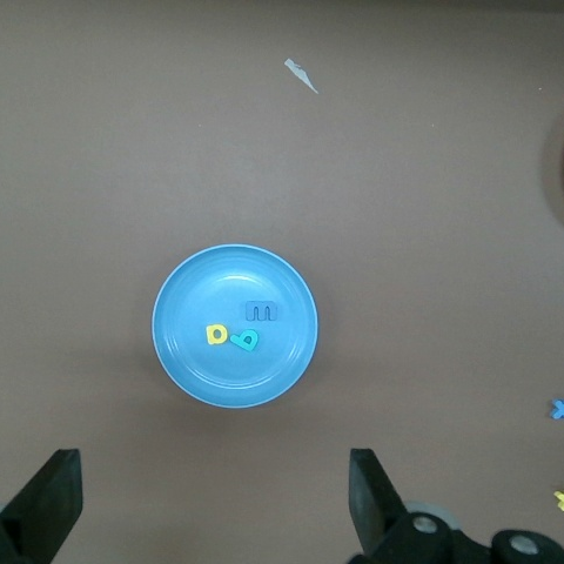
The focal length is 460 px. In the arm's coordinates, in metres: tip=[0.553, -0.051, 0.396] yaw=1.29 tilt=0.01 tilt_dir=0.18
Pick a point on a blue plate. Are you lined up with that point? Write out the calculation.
Blue plate: at (235, 314)
Spot straight below the gripper: (236, 305)
Error right in the picture ≈ 0.000 m
Error up in the picture ≈ -0.010 m
Picture right, in the arm's axes = (cos(yaw), sin(yaw)) = (cos(1.29), sin(1.29)) = (0.277, 0.961)
Picture up, in the arm's axes = (-sin(yaw), cos(yaw)) = (-0.961, 0.277)
Move = error right × picture right + error up × picture up = 0.000 × (0.277, 0.961) + (-0.010) × (-0.961, 0.277) = (0.010, -0.003) m
Target = tip + move = (0.553, -0.051) + (0.010, -0.003) = (0.563, -0.054) m
Distance to move = √(0.010² + (-0.003)²) = 0.010 m
Lined up (within 0.02 m)? 0.010 < 0.02, so yes
